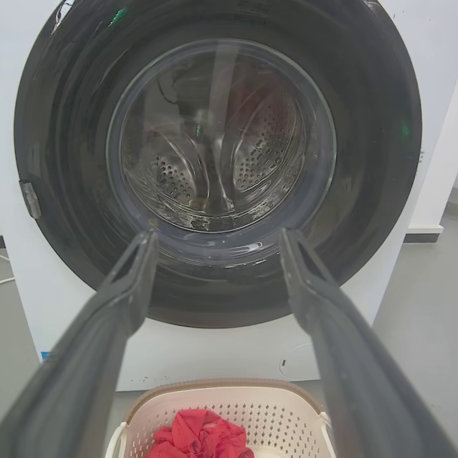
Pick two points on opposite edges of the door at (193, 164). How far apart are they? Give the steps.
True size: about 49.1 cm
Opposite edges: (17, 164), (416, 164)
Size in the image = 416 - 17 = 399 px
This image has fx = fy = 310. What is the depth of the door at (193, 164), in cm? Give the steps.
Distance = focal length * true size / size in the image = 310 * 49.1 / 399 = 38.1 cm
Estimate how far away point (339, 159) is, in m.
0.414
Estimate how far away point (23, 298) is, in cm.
48.8
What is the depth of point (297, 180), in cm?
47.8
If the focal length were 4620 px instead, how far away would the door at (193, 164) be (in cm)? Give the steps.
Distance = focal length * true size / size in the image = 4620 * 49.1 / 399 = 568.5 cm
